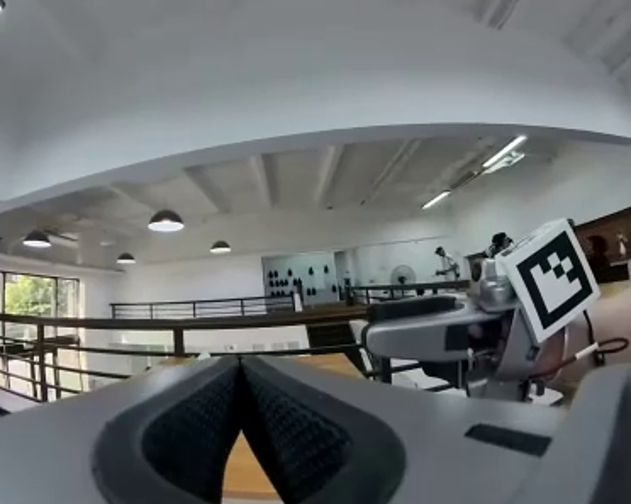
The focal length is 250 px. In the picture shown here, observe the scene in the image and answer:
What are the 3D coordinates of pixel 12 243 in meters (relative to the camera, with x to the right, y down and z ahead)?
(-5.732, -0.032, 2.756)

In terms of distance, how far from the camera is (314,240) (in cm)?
746.6

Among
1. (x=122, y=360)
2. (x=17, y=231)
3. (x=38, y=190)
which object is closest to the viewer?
(x=38, y=190)

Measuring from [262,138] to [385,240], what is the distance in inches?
251.85

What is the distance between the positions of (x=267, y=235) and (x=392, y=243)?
3580 millimetres

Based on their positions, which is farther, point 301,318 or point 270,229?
point 270,229

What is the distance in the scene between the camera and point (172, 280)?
6.956m

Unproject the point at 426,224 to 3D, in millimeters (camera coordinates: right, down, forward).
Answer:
(3253, -747, 7571)

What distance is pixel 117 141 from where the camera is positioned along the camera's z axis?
1492 millimetres

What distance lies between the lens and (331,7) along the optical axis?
73.24 inches

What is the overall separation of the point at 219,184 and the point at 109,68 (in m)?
3.833

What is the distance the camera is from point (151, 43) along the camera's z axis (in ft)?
5.416

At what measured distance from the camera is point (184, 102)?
5.219 feet

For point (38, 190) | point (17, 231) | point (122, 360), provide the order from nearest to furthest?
point (38, 190) → point (17, 231) → point (122, 360)

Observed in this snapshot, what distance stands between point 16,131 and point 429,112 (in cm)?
397.1

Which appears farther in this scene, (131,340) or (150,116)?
(131,340)

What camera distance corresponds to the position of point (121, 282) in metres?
6.603

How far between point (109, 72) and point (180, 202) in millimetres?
4338

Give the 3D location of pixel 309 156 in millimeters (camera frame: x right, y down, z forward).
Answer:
(-68, -1959, 5159)

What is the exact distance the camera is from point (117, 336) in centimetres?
589.9

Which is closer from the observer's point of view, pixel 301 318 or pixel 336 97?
pixel 301 318

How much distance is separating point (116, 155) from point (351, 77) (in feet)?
6.334

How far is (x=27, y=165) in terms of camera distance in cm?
136.1
